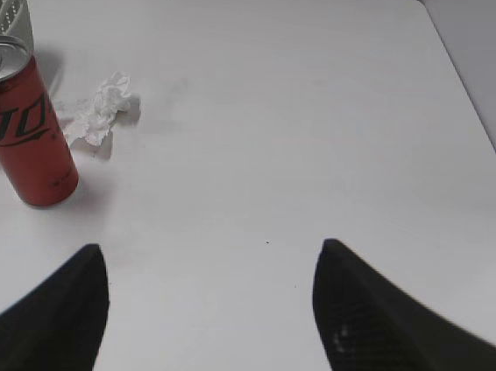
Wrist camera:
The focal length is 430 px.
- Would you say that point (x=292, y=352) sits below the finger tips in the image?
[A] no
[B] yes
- [B]
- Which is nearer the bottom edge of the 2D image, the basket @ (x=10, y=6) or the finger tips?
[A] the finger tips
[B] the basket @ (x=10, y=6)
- [A]
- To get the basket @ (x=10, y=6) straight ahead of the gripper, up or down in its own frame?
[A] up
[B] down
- [A]
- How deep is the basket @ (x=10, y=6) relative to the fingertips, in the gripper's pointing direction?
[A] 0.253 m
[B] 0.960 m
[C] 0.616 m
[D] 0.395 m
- [D]
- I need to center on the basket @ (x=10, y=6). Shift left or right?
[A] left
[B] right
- [A]
